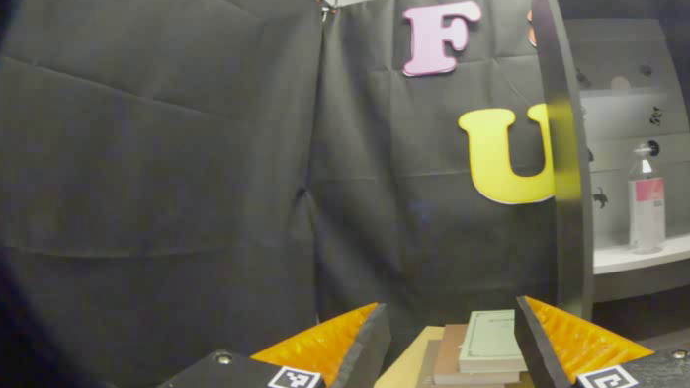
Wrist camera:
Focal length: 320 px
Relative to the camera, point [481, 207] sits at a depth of 84.9 cm.
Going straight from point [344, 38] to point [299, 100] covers 35.0 cm.
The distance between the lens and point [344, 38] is 114.0 cm.
